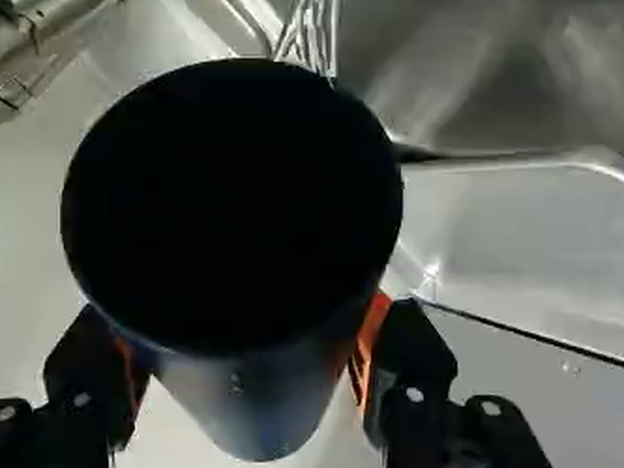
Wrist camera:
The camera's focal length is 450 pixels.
From where this photo was taken, how far away is the surface at x=53, y=392? Report lengths in mm. 113 millimetres.
Give me the depth of the surface at x=27, y=231. Report lengths in mm. 383 millimetres.
Check: the surface at x=6, y=259 nearer than 690 millimetres to camera? Yep.
Guess how far the surface at x=238, y=10 is from the lens. Report lengths in mm. 329 millimetres.
which is deeper the surface at x=490, y=289 or the surface at x=371, y=377 The surface at x=490, y=289.
